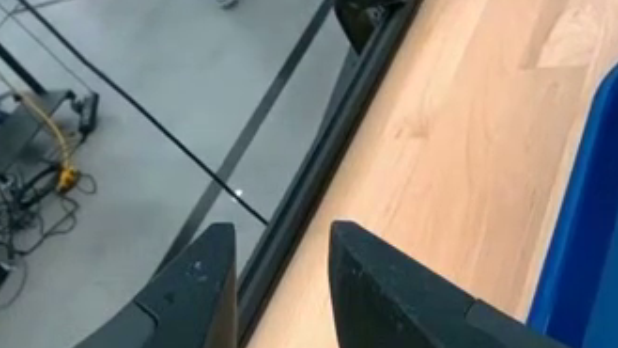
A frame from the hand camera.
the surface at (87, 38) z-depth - 3.5 meters
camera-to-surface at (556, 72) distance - 0.4 meters
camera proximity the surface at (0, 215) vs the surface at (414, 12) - the surface at (414, 12)
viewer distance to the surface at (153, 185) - 2.2 meters
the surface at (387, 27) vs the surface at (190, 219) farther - the surface at (190, 219)
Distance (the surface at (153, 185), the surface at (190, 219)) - 0.3 meters
